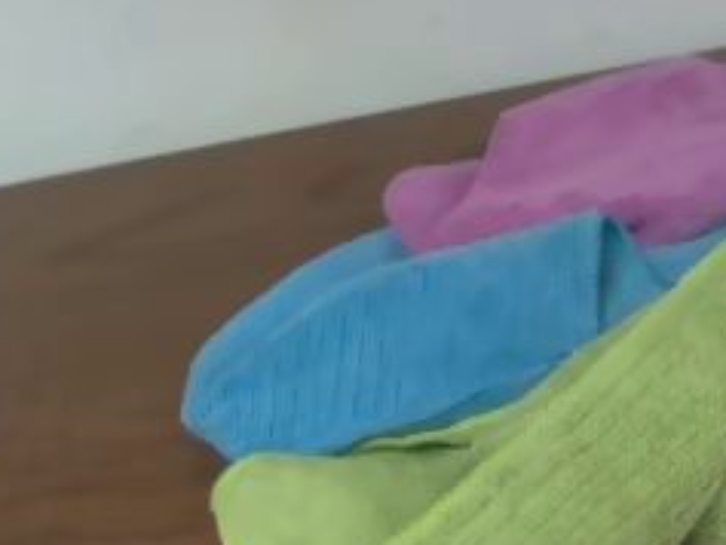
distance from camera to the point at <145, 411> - 401 mm
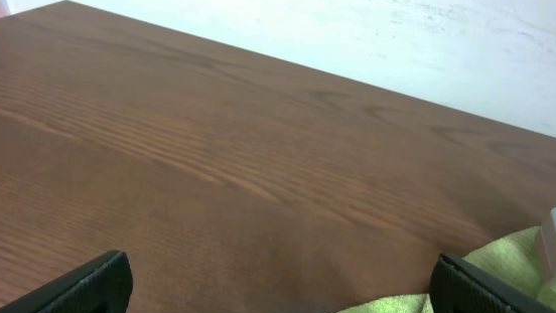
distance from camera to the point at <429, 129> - 511 mm
